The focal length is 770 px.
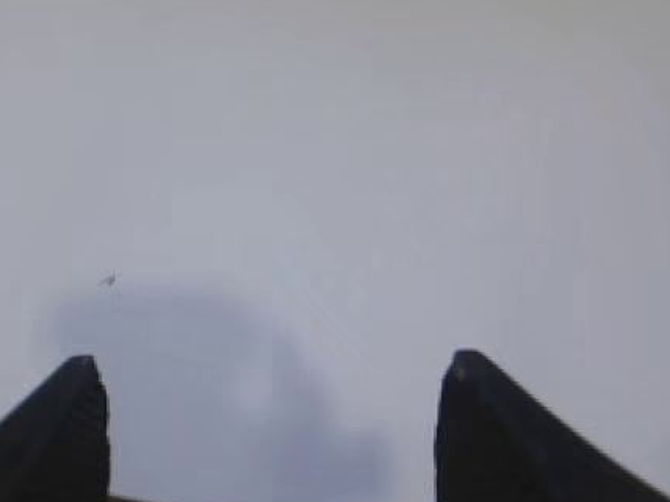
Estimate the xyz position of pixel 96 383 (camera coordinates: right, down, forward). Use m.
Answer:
(-0.034, 0.019, 0.107)

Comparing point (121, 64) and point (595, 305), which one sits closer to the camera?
point (595, 305)

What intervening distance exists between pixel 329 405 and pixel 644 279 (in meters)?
0.171

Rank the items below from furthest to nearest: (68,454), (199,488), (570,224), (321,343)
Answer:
(570,224)
(321,343)
(199,488)
(68,454)

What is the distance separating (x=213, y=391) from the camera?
360 mm

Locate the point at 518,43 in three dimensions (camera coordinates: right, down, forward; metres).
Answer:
(0.107, -0.122, 0.454)

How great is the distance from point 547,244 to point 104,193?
0.231 meters

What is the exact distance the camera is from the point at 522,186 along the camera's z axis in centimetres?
41.6

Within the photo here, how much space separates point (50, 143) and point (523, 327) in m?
0.263

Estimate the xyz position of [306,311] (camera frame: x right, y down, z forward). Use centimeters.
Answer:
(-1.4, 3.0, 37.9)

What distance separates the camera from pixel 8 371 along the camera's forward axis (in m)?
0.356

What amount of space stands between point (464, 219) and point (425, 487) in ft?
0.443

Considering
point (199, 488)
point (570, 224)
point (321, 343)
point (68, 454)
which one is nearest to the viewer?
point (68, 454)

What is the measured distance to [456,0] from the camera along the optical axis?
46.3 cm

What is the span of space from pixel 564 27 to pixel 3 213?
0.334 metres

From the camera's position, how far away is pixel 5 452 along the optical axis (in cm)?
8.5

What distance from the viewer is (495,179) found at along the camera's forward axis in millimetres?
417

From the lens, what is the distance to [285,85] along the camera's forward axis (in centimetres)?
43.0

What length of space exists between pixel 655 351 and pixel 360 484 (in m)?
0.156

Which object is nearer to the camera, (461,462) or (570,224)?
(461,462)

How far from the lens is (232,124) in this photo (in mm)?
417

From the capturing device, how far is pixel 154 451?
34.7 cm

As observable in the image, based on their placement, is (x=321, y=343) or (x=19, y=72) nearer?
(x=321, y=343)
